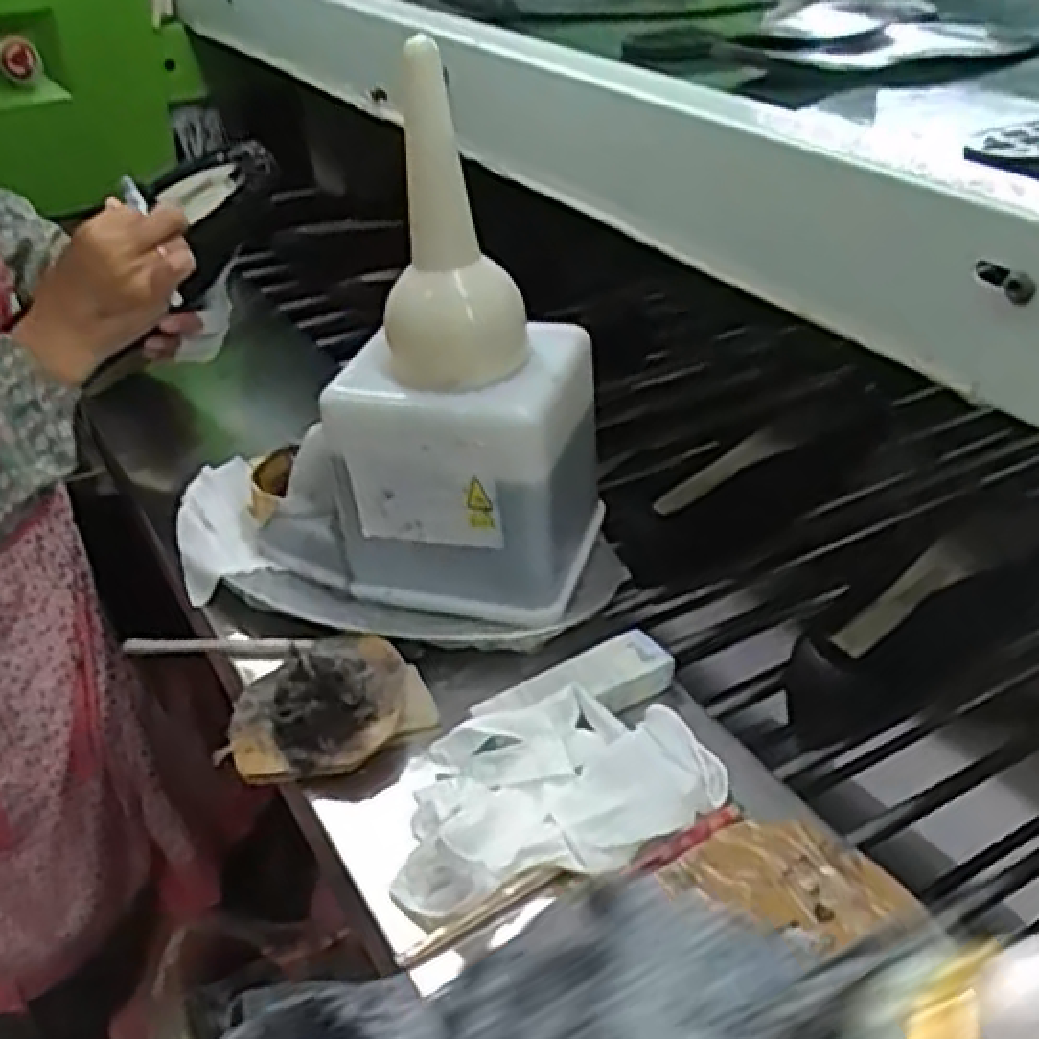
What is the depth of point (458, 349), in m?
0.641
